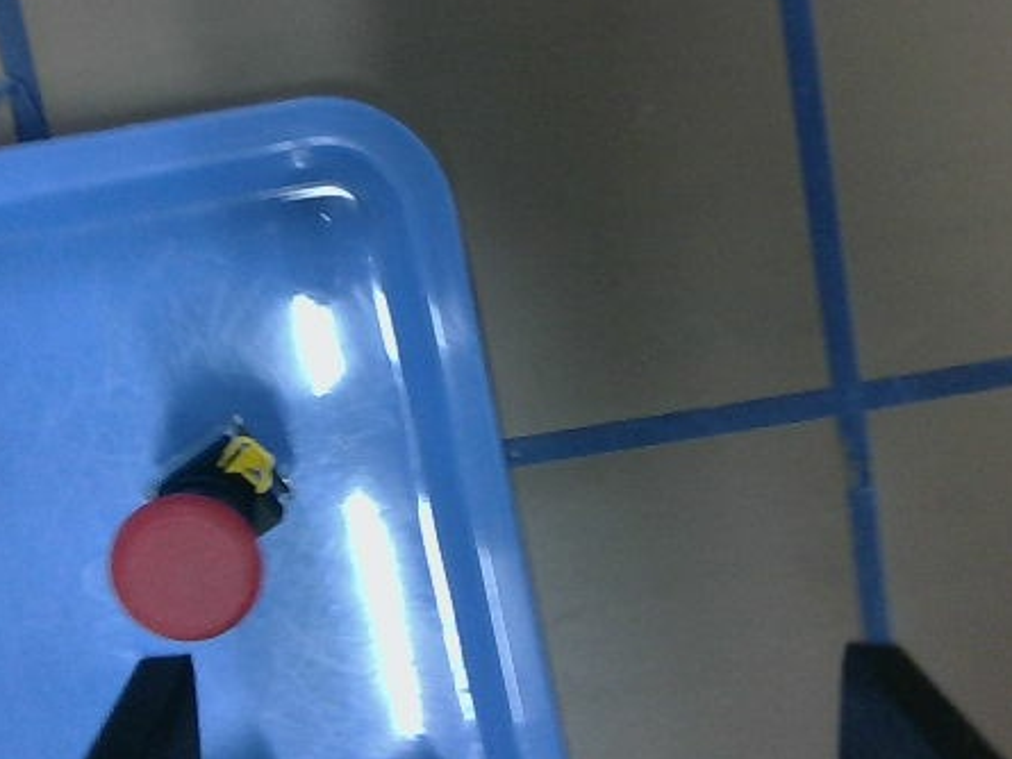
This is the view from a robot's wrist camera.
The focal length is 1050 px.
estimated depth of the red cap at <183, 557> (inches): 11
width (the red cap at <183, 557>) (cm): 4
